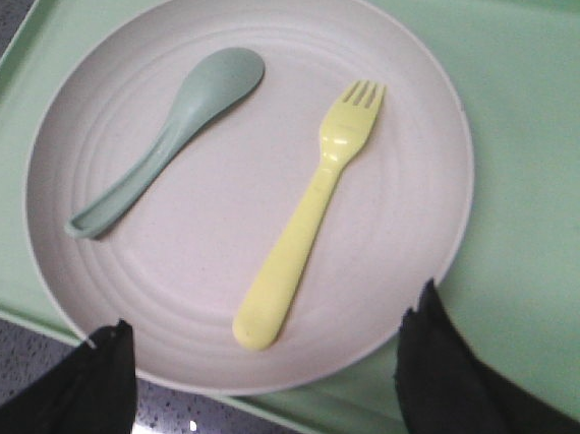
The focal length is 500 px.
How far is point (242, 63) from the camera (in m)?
0.289
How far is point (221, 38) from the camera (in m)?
0.303
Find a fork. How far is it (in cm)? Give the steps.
Pixel: (348, 122)
Opposite edges: (246, 346), (367, 80)
Size in the image = sqrt((367 - 246)**2 + (346 - 80)**2) = 292 px
Real size ~ 16.0 cm
Distance from the camera = focal length * real size / size in the image = 500 * 16.0 / 292 = 27.4 cm
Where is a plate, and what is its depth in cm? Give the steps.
Pixel: (174, 269)
Opposite edges: (25, 192), (471, 192)
Size in the image = 471 - 25 = 446 px
Real size ~ 21.7 cm
Distance from the camera = focal length * real size / size in the image = 500 * 21.7 / 446 = 24.3 cm
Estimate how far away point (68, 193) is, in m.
0.273
